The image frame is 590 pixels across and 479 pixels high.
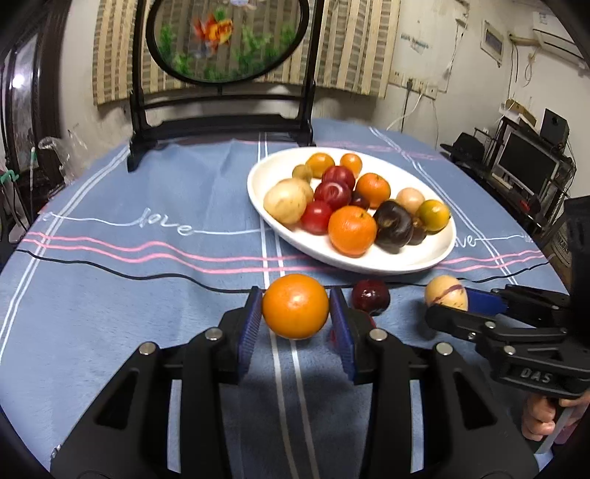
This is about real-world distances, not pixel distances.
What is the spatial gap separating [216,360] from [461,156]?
1.365m

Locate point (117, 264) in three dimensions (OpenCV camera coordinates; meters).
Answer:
(-0.168, 0.029, 0.164)

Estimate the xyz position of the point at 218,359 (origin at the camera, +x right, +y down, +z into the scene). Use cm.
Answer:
(-2.7, 4.4, 6.7)

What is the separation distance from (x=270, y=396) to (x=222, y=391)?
0.030 metres

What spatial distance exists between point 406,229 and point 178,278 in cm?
20.5

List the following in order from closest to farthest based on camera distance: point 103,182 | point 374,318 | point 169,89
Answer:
point 374,318 → point 103,182 → point 169,89

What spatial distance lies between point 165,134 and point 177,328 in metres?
0.394

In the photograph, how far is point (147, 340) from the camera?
0.122 meters

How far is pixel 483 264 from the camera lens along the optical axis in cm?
21.5

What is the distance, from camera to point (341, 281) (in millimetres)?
188

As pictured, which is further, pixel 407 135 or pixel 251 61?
pixel 407 135

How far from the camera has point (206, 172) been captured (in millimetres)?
304

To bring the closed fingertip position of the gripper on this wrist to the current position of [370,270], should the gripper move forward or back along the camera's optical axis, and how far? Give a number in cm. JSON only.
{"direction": "forward", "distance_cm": 3.1}

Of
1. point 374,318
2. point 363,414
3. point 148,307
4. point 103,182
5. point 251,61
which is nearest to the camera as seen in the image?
point 363,414

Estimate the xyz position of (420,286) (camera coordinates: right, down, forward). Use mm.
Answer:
(122, 51, 192)

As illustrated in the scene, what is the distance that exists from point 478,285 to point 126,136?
1.422 meters

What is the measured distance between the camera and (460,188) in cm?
37.2

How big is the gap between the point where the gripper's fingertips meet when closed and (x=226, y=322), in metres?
0.052

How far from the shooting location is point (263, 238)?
0.718 feet

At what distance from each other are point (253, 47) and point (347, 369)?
0.464 meters

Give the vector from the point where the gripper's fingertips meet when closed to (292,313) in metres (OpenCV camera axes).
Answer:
(-0.001, 0.004, -0.024)

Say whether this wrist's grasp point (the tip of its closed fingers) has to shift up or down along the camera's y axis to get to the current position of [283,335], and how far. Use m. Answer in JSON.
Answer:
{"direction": "down", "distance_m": 0.020}

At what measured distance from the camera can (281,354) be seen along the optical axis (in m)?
0.139

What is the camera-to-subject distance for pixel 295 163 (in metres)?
0.320

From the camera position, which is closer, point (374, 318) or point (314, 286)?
point (314, 286)

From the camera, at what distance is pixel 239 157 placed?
362mm

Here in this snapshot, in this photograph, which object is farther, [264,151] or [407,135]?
[407,135]
